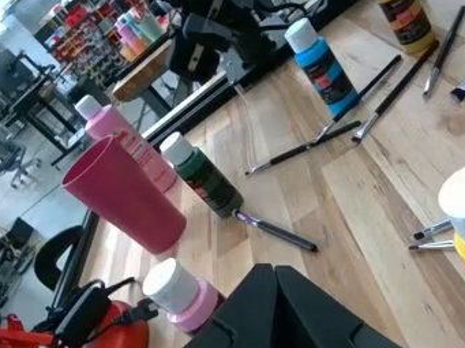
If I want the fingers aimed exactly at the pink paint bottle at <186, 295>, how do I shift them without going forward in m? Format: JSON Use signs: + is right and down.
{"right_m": -0.043, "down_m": 0.082}
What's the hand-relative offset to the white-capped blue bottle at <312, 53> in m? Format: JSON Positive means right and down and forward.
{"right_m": 0.061, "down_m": -0.056, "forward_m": 0.364}
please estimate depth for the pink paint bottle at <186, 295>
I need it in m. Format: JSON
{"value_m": 0.269}
